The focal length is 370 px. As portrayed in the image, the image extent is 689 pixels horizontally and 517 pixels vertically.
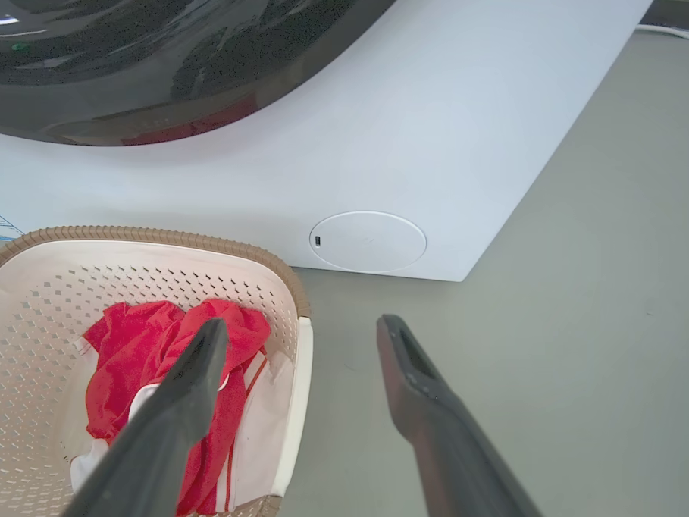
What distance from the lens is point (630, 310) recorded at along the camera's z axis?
385mm

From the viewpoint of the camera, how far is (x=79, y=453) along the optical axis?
337 mm

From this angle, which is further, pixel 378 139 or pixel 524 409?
pixel 524 409

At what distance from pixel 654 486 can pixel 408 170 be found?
1.085ft

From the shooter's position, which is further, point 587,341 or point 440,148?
point 587,341

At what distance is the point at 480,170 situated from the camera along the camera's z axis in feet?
0.84

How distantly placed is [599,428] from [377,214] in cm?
26.8

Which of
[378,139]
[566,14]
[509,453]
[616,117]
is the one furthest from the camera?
[616,117]

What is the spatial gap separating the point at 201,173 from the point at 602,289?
1.288 ft

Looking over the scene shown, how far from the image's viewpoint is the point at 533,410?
1.150 ft

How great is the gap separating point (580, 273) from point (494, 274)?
0.08 m

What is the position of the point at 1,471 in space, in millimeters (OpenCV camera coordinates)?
(-299, 189, 279)

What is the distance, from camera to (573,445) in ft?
1.11

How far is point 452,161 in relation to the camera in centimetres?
25.3

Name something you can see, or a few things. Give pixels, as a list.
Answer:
- dark washer door (39,75)

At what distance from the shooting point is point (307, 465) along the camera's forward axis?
1.095 ft

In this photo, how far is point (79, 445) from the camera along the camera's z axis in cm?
34.3

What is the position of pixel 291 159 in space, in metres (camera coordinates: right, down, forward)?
(-0.038, -0.070, 0.263)
